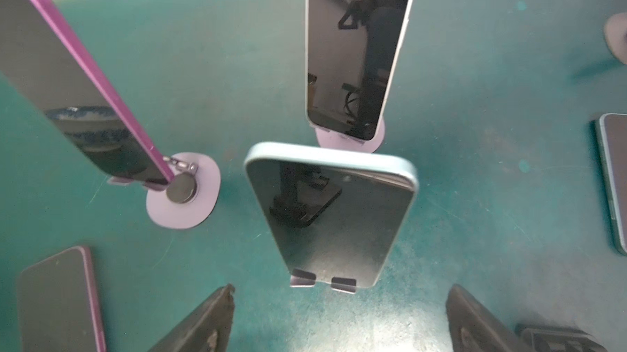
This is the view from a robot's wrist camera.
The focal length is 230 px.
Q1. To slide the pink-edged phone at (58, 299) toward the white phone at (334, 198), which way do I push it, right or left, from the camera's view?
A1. Right

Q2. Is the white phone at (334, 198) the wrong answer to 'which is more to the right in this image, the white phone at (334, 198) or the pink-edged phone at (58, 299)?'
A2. No

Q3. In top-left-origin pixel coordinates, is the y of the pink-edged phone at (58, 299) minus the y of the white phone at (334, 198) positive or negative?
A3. Positive

